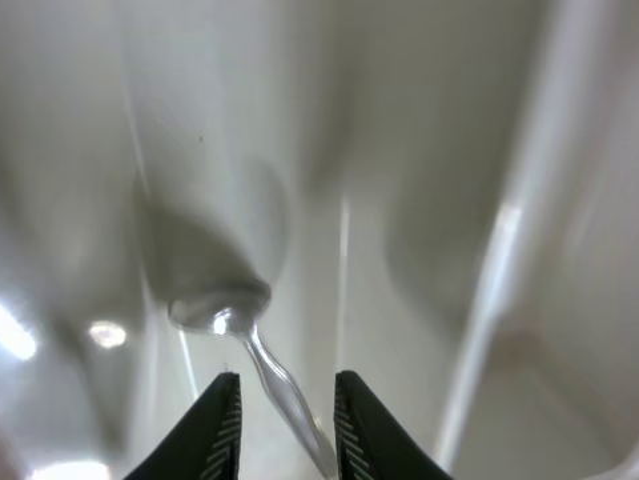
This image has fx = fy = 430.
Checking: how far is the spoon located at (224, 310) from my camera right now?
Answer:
Around 0.129 m.
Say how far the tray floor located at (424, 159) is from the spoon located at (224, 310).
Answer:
About 0.072 m.
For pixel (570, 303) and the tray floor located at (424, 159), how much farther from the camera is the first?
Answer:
Pixel (570, 303) sits 0.036 m further back.
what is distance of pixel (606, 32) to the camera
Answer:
It's 0.114 m away.
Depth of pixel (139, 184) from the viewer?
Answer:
Depth: 0.103 m.
